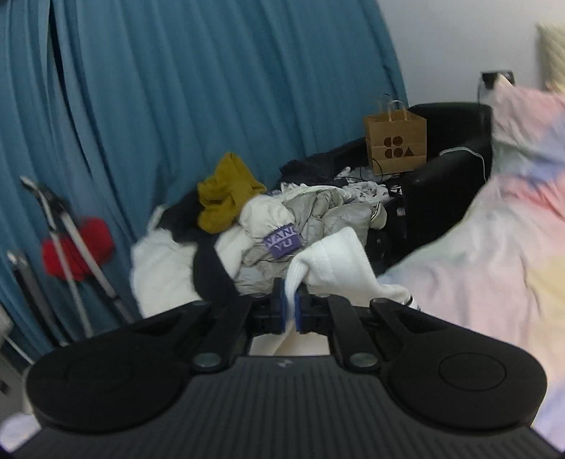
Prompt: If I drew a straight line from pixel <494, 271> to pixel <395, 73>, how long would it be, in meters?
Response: They're about 1.330 m apart.

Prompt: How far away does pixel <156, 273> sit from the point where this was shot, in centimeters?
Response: 80.1 cm.

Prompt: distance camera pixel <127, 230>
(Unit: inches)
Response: I'd say 45.2 in.

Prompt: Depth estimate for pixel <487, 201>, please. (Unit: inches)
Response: The depth is 18.5 in.

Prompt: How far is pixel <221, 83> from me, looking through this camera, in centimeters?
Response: About 104.6 cm.

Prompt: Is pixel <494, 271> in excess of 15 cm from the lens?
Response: Yes.

